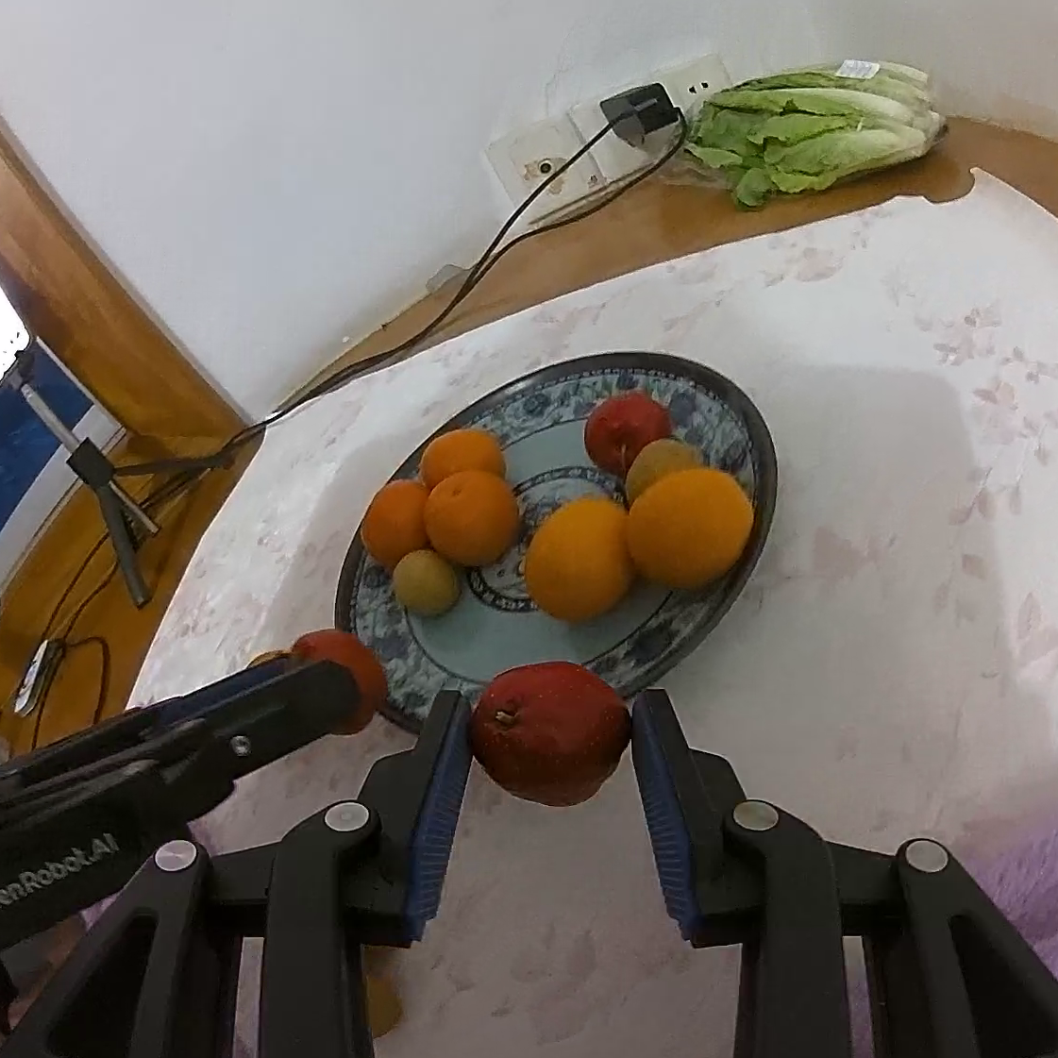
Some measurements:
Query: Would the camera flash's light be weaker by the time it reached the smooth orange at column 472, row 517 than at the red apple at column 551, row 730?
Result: Yes.
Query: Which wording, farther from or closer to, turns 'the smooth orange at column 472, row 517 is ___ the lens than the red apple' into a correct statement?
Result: Farther from.
